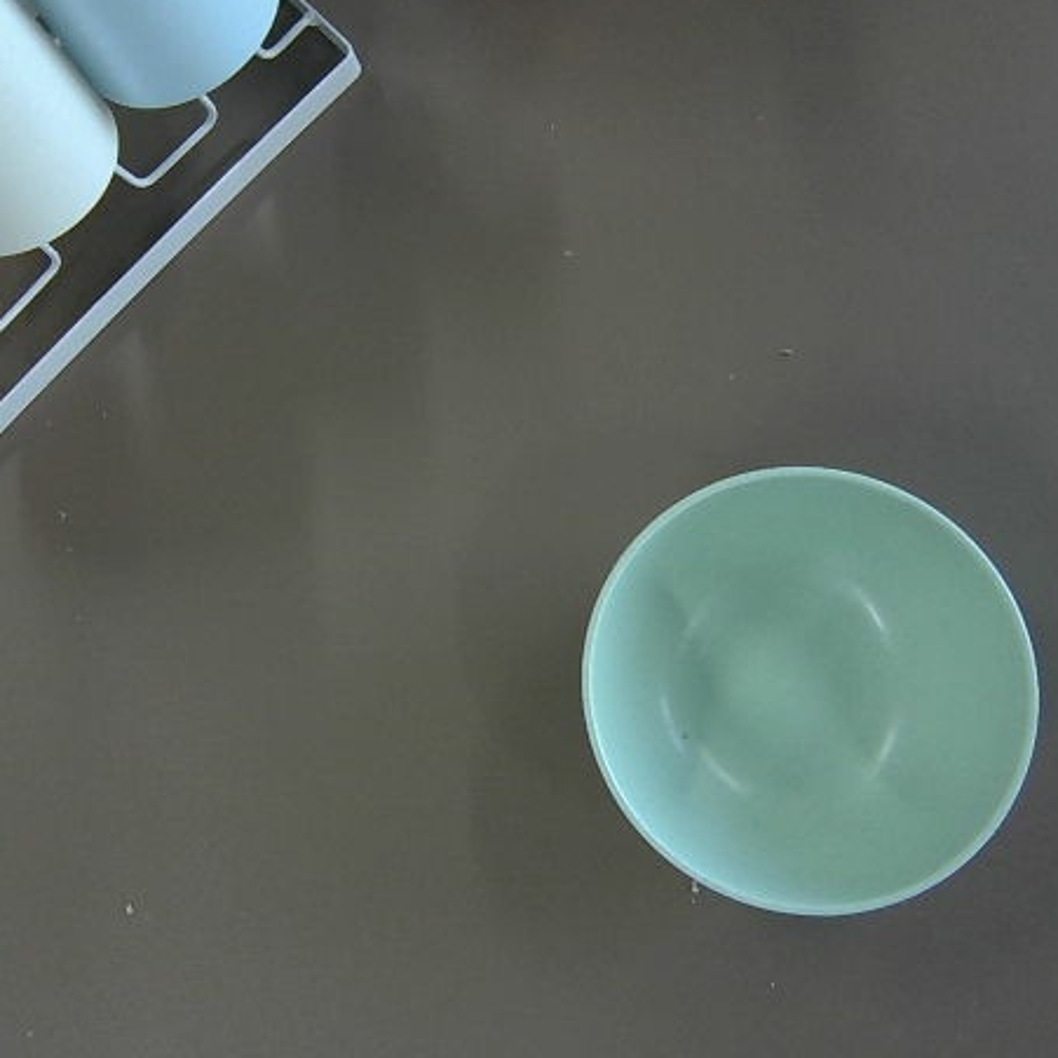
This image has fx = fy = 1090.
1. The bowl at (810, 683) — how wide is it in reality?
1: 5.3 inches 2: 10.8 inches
1
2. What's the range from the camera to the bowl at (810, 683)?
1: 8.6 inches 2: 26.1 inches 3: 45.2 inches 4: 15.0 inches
4
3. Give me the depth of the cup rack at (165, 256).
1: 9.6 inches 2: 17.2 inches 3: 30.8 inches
2
